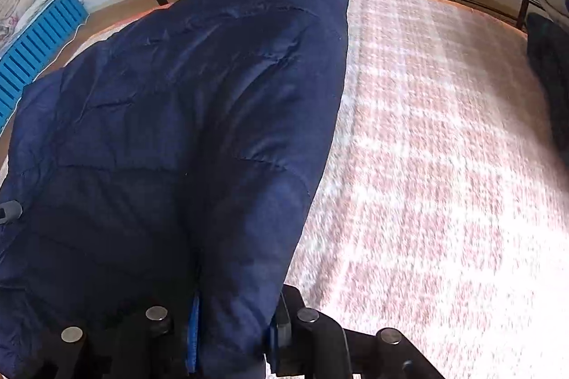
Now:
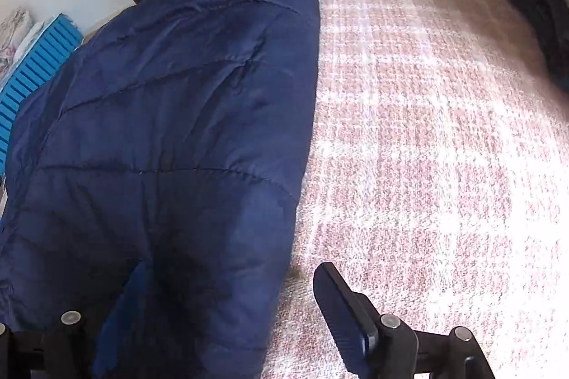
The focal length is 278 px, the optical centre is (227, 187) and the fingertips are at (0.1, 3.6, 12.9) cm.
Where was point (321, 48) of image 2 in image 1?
[361, 89]
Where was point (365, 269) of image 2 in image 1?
[383, 302]
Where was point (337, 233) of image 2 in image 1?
[364, 271]
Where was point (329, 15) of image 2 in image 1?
[369, 54]
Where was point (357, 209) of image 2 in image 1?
[382, 252]
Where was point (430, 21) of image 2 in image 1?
[459, 78]
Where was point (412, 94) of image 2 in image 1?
[437, 151]
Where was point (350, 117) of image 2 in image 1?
[383, 166]
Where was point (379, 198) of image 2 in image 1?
[401, 244]
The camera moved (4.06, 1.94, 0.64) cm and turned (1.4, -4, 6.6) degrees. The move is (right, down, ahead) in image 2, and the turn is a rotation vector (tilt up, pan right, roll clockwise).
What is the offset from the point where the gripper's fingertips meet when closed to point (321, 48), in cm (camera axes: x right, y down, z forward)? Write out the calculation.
In image 1: (361, 89)
Lens distortion: too large to triangulate
Depth by eye ≈ 18.8 cm
Right of the camera ≈ 7.3 cm
Down from the camera ≈ -10.8 cm
Offset = (right, down, depth) - fingertips = (7.3, -10.8, 18.8) - (0.1, 3.6, 12.9) = (7.2, -14.4, 5.9) cm
Between the fingers? no
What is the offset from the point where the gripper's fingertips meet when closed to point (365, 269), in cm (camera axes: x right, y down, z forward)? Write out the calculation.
In image 1: (383, 302)
Lens distortion: too large to triangulate
Depth by eye ≈ 11.5 cm
Right of the camera ≈ 6.5 cm
Down from the camera ≈ 3.8 cm
Offset = (right, down, depth) - fingertips = (6.5, 3.8, 11.5) - (0.1, 3.6, 12.9) = (6.4, 0.2, -1.4) cm
Between the fingers? no
